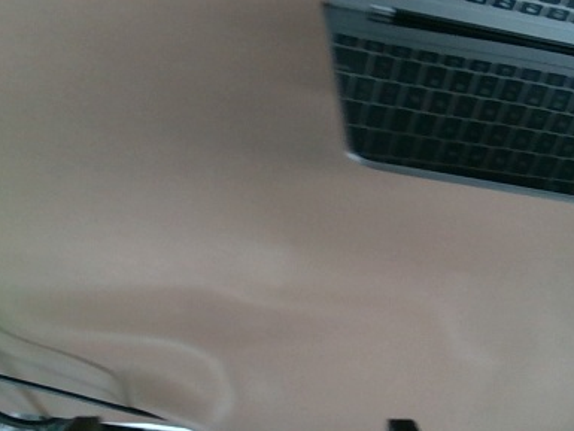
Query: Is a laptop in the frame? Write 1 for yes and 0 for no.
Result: 1
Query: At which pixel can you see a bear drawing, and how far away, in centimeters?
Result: I can't see the bear drawing here.
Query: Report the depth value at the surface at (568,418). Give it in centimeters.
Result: Roughly 67.3 cm.
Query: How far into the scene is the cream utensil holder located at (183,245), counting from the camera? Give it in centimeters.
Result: There isn't a cream utensil holder in this view.
